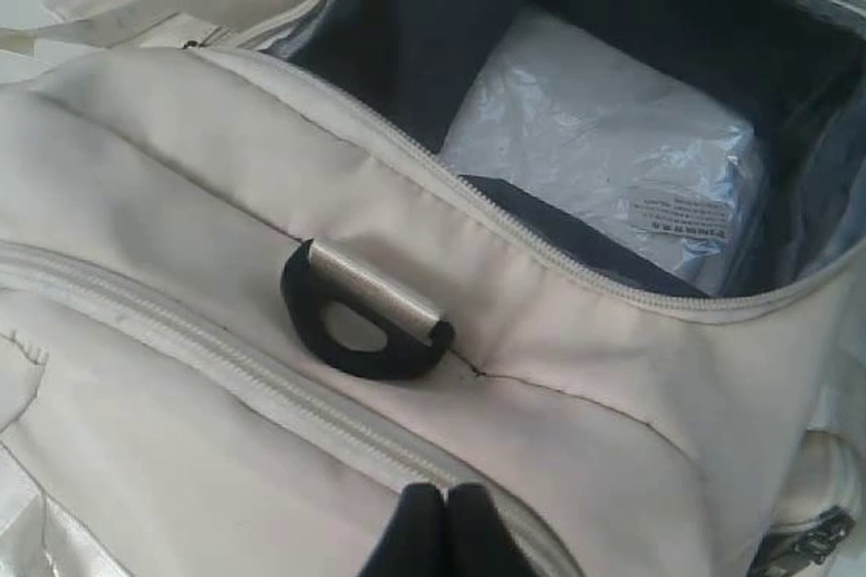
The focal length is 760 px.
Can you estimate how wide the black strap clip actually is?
approximately 27 millimetres
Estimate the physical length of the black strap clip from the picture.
approximately 46 millimetres
